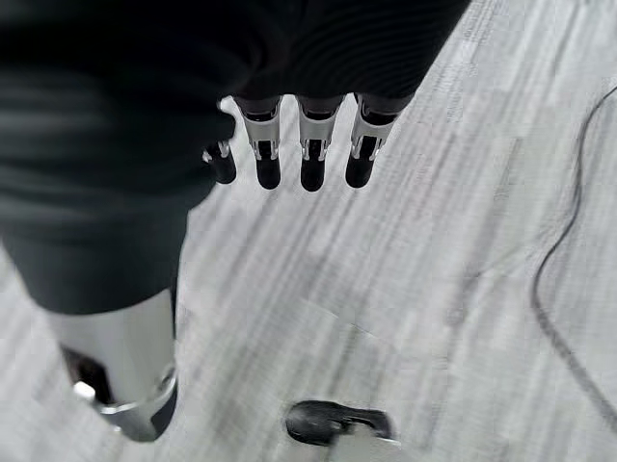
Input: Estimate the true distance between the spot at (340, 231) and the spot at (367, 94). Measure in inches. Tell me briefly.
Output: Straight line: 20.3 inches.
Input: What's the z-distance of the spot at (484, 106) from the camera (inches)? Answer in a sentence.
Output: That's 26.4 inches.
Input: Report the depth value at the spot at (367, 94). Measure in inches. Tell me briefly.
Output: About 4.0 inches from the camera.
Input: I'm wondering how far the spot at (304, 119) is from the spot at (503, 342). Measure in inches. Tell me briefly.
Output: Somewhere around 23.8 inches.
Input: Find the depth of the spot at (340, 231). Measure in inches. Answer in a sentence.
Output: That's 24.1 inches.
Input: In this picture, how far from the camera is the spot at (282, 408) (inches)? Tell me briefly.
Output: Close to 21.2 inches.
Input: From the camera, how far is the spot at (304, 119) (inches)? Tell me briefly.
Output: 6.2 inches or so.
Input: Measure the spot at (257, 244) to the spot at (484, 106), straight line. Measure in inches. Tell me briefly.
Output: Just about 23.0 inches.
